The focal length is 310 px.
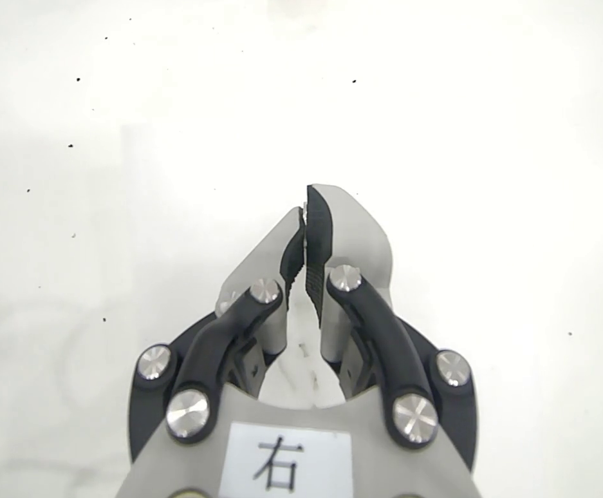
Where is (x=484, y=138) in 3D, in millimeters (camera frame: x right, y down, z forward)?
(122, -72, 195)

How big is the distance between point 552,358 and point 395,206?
12.7cm

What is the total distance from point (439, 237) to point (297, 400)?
0.12m

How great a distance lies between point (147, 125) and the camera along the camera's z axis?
17.4cm

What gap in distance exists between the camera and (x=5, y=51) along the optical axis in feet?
0.55

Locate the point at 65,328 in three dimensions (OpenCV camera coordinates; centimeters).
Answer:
(-12.4, 4.3, 16.2)

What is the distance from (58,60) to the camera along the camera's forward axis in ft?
0.56

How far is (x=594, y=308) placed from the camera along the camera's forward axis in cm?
19.3

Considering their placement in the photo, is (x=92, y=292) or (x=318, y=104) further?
(x=318, y=104)

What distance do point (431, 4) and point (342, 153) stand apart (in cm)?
13.9

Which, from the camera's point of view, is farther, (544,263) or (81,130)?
(544,263)

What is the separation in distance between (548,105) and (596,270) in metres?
0.12

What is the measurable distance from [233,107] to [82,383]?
17.4 cm

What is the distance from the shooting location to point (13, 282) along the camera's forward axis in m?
0.16

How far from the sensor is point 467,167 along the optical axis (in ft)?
0.63

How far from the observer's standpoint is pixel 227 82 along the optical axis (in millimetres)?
181

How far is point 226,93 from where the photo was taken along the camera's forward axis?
18.0 centimetres

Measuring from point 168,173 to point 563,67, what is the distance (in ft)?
0.95

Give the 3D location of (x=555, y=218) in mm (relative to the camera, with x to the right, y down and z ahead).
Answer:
(164, -19, 195)

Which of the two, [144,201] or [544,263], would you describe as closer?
[144,201]

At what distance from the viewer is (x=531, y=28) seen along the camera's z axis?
0.21 meters
